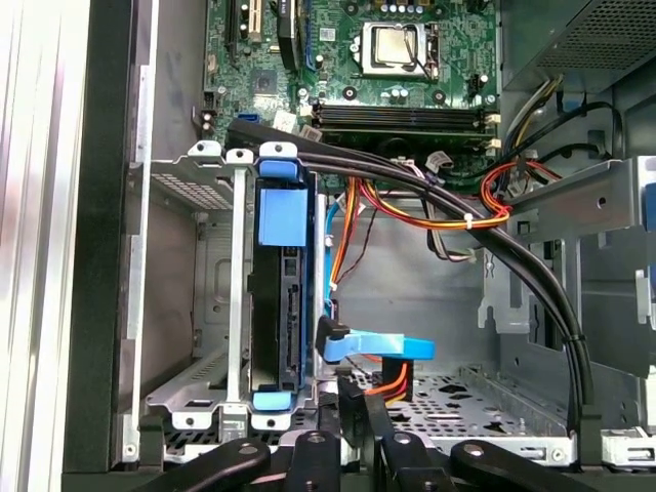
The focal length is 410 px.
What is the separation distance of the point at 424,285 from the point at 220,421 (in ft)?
0.702

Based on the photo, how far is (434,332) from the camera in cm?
34.0

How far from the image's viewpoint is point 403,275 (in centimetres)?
34.3

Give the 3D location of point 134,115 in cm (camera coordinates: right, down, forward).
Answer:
(-8.4, -5.9, 17.5)

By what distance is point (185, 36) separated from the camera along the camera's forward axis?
28.1 centimetres

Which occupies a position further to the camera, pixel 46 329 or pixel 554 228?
pixel 46 329

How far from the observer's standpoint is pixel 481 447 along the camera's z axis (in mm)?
105

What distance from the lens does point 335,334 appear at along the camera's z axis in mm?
148

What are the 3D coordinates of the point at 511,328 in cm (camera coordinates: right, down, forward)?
(12.9, 5.4, 28.4)

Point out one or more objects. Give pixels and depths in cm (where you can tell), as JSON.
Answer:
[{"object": "disk", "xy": [280, 308], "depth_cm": 18.8}, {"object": "blue cable plug", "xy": [379, 347]}, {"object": "grey drive cage", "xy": [195, 297], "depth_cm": 33.3}]

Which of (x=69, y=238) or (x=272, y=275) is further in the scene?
(x=69, y=238)

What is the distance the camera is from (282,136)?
25.8 centimetres

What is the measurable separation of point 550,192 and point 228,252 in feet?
0.796

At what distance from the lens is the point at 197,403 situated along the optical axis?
19.3 cm

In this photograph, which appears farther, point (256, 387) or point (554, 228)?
point (554, 228)

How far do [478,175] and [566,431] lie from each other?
0.645 ft

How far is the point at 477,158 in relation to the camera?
33.5cm

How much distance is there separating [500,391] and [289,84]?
0.914 feet
